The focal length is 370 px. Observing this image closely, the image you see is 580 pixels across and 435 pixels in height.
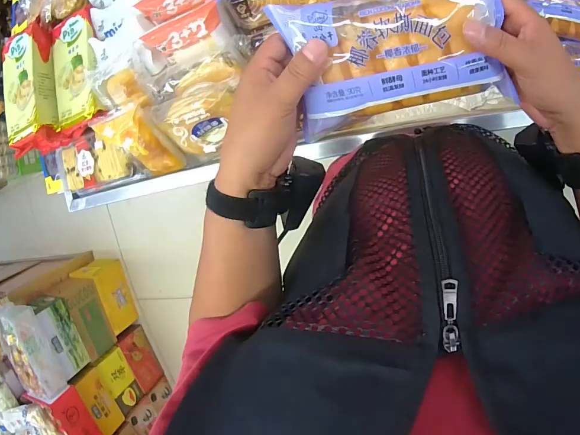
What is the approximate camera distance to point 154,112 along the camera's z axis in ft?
1.728

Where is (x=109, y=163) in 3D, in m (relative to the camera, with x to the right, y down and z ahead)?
(-0.331, -0.093, 0.599)

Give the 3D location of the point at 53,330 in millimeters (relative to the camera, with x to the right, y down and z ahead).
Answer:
(-974, 464, 1202)

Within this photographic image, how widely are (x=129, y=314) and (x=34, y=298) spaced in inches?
19.41

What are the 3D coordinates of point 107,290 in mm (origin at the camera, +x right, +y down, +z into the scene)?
(-870, 348, 1548)

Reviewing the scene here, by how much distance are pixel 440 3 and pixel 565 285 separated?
0.223 meters

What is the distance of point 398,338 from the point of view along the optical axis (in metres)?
0.188

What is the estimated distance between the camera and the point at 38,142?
0.531 metres

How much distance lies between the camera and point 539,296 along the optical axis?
169 mm

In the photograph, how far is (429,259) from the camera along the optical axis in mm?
209

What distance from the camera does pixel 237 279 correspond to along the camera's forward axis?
326mm

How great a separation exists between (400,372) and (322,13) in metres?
0.249

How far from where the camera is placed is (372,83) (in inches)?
10.14

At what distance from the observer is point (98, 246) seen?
1661 mm

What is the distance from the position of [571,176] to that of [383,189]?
17.0 centimetres

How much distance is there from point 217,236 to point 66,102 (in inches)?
18.49

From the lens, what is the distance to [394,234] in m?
0.245

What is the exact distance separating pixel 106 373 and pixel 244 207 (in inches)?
61.52
